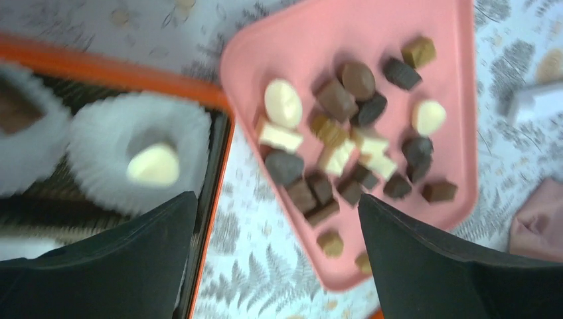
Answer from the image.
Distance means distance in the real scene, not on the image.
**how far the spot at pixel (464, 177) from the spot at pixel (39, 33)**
As the crow flies, the spot at pixel (464, 177) to the spot at pixel (39, 33) is 16.4 inches.

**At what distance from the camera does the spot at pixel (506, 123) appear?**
The distance from the camera to the spot at pixel (506, 123) comes out to 13.0 inches.

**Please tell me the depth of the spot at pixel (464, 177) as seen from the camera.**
The distance from the camera to the spot at pixel (464, 177) is 13.5 inches.

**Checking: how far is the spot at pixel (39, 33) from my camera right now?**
From the lens, the spot at pixel (39, 33) is about 6.7 inches away.

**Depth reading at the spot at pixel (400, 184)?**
The spot at pixel (400, 184) lies at roughly 11.7 inches from the camera.

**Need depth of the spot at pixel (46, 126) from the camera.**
The camera is separated from the spot at pixel (46, 126) by 7.0 inches.

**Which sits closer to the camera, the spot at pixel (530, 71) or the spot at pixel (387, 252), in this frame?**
Of the spot at pixel (530, 71) and the spot at pixel (387, 252), the one in front from the camera's view is the spot at pixel (387, 252).

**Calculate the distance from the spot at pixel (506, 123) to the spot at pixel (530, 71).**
The distance from the spot at pixel (506, 123) to the spot at pixel (530, 71) is 2.3 inches.

